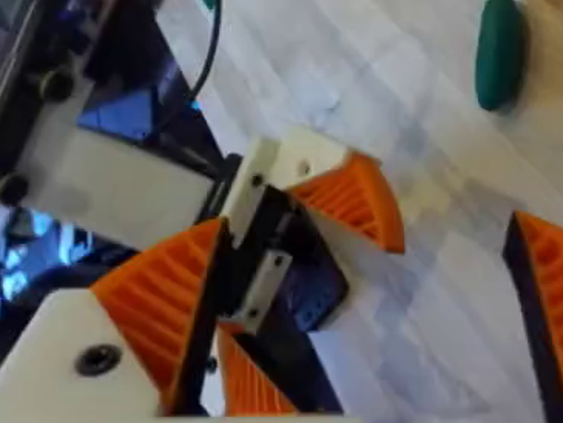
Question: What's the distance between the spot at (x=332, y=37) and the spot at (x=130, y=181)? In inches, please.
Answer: ~12.9in

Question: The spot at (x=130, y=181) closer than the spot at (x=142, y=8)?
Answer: Yes

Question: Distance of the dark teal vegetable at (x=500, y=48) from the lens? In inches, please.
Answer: ~15.3in

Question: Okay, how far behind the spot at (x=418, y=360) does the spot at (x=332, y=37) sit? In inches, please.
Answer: ~5.5in

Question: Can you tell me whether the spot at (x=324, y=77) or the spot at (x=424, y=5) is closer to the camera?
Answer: The spot at (x=424, y=5)

